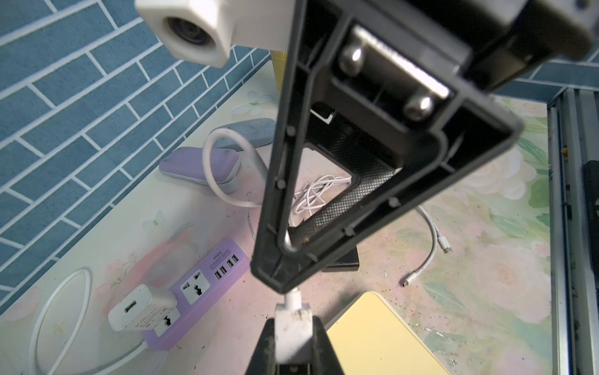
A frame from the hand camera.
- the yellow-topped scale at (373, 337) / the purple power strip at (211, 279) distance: 220 millimeters
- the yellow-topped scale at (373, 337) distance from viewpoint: 236 millimeters
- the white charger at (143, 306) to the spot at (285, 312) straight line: 238 millimeters
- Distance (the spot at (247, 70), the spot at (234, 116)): 177 millimeters
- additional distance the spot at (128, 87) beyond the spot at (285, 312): 311 millimeters
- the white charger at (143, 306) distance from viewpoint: 235 millimeters
